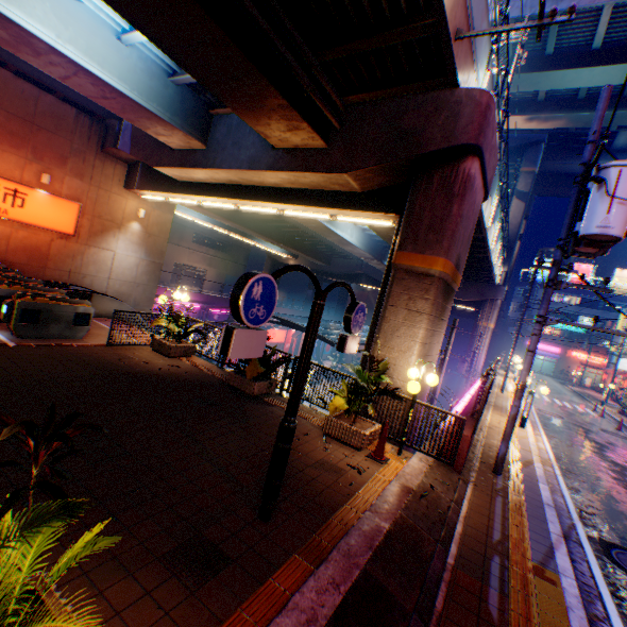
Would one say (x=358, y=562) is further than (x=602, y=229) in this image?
No

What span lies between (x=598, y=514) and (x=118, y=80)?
1756 centimetres

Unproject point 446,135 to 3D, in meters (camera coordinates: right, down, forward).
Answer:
(3.38, -4.52, 8.66)

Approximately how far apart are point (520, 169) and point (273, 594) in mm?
43955

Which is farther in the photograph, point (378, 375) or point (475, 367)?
point (475, 367)

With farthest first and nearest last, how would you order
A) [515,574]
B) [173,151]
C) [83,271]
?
[83,271] > [173,151] > [515,574]

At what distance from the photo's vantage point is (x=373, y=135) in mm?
9646

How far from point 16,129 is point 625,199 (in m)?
20.8

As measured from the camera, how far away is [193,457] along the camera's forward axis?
5697 mm

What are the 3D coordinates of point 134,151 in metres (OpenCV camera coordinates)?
(-8.18, -7.41, 15.44)

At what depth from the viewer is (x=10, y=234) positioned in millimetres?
14652

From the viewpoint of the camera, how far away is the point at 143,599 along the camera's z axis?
124 inches

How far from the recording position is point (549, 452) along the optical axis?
12.9 m

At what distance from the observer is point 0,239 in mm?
14431

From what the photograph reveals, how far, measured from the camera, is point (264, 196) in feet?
43.8

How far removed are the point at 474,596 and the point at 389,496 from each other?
5.68 ft

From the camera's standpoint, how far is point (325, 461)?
6.74 metres

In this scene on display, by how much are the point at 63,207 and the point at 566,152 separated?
47.2m

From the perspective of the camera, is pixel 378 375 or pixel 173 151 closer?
pixel 378 375

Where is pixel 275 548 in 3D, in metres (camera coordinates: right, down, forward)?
(-0.46, 2.88, 4.17)

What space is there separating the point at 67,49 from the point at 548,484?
17.6m

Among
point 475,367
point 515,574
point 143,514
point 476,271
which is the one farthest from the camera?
point 475,367

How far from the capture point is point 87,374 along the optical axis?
8028 mm
